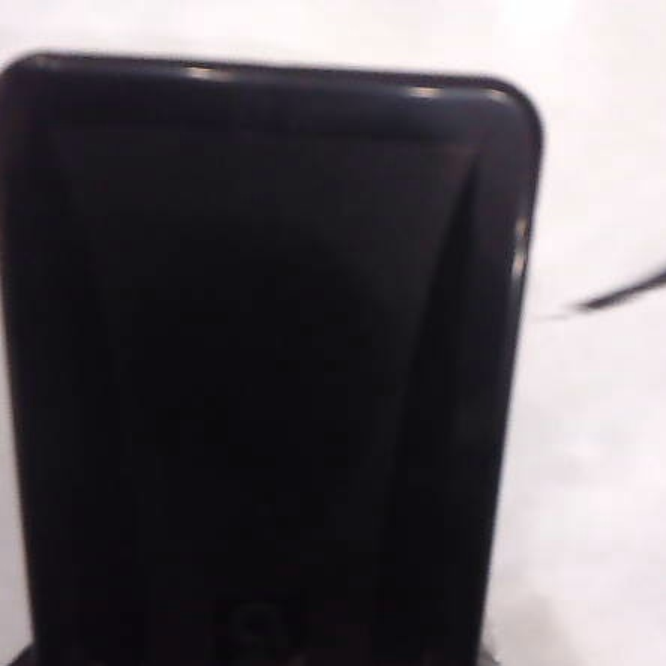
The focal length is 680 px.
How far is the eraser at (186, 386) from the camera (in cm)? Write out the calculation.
Actual size ~ 4.8 cm
Endpoints: (11, 386), (510, 386)
Size in the image = 510 - 11 = 499 px
Depth = focal length * actual size / size in the image = 680 * 4.8 / 499 = 6.5 cm
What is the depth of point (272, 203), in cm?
6.3
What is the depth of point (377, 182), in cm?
6.3
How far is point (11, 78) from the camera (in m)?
0.059
